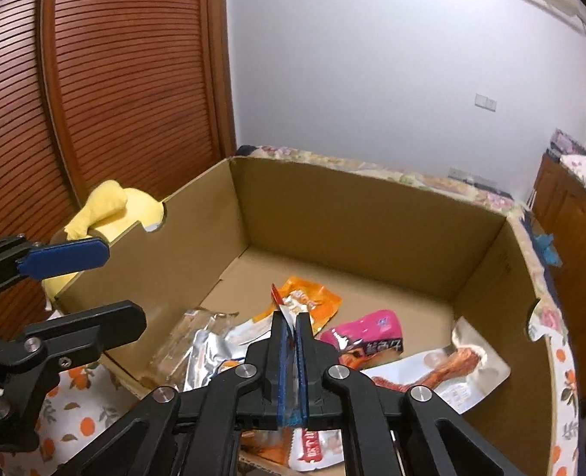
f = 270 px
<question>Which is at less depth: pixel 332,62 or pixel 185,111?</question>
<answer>pixel 185,111</answer>
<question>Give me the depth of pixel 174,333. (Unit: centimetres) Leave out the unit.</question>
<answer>22.0</answer>
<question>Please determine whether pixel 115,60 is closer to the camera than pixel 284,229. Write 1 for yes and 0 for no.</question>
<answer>0</answer>
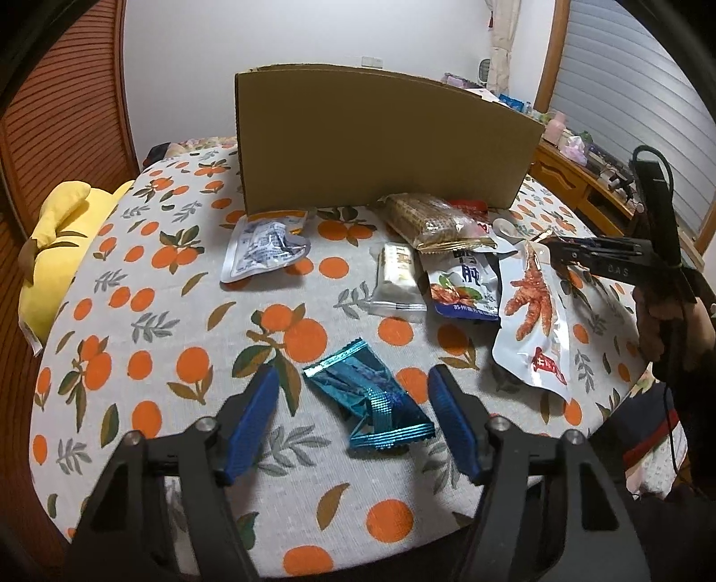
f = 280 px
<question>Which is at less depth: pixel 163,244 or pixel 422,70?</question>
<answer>pixel 163,244</answer>
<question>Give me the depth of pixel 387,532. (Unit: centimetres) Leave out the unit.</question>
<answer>8.7</answer>
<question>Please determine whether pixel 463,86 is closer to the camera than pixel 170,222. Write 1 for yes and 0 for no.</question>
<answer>0</answer>
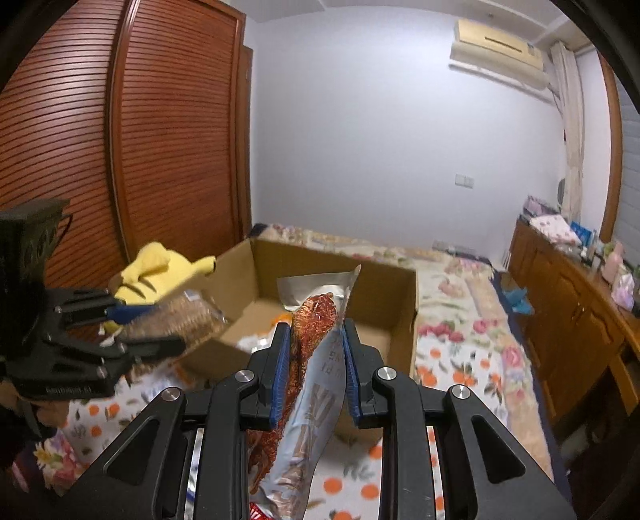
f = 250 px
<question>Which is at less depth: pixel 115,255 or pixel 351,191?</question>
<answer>pixel 115,255</answer>
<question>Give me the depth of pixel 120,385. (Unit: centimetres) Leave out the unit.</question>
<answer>26.2</answer>
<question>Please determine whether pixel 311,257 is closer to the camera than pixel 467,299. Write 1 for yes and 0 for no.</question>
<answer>1</answer>
